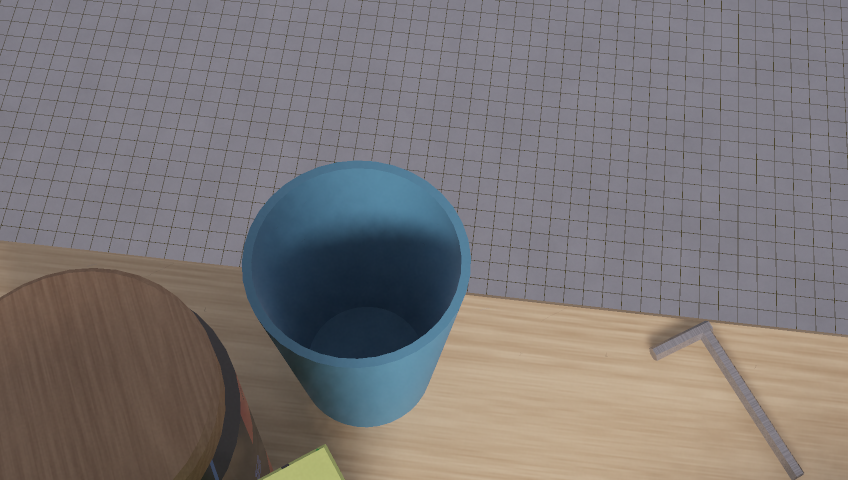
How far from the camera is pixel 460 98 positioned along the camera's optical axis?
1.50 meters

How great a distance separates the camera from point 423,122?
58.41 inches

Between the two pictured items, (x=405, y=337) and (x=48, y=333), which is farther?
(x=405, y=337)

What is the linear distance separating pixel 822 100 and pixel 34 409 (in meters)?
1.35

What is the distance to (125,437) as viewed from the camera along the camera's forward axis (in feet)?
1.03

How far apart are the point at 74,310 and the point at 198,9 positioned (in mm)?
1281

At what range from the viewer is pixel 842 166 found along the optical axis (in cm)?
146.2

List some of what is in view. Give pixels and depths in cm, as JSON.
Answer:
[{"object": "cup", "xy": [358, 285], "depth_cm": 45.8}]

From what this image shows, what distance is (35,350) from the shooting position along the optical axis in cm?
32.5

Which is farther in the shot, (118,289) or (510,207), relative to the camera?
(510,207)

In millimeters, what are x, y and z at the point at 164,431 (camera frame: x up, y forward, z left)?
(-50, 315, 68)

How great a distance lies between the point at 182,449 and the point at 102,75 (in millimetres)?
1271

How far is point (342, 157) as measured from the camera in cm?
146.1

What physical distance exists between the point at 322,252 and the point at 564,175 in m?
1.05

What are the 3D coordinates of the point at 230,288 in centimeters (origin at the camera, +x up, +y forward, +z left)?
(-1.9, 48.0, 7.7)

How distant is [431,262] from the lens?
0.42 meters

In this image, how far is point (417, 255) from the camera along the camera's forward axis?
0.43 metres

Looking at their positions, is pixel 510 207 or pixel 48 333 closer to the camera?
pixel 48 333
